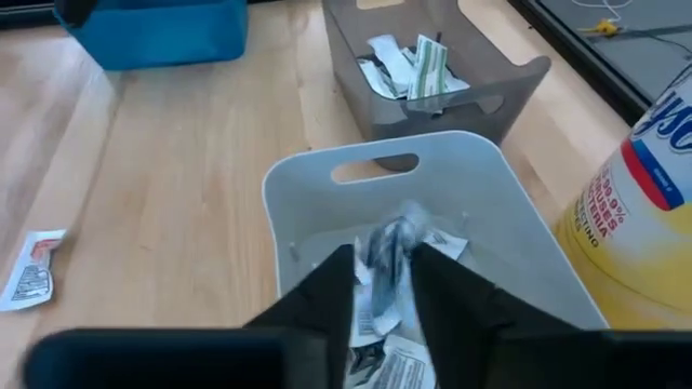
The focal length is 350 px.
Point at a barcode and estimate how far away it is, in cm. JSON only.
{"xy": [402, 367], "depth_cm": 18.9}
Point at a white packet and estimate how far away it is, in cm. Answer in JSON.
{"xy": [27, 292], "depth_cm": 24.1}
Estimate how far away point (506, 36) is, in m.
0.43
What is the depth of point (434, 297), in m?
0.08
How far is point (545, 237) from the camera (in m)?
0.17
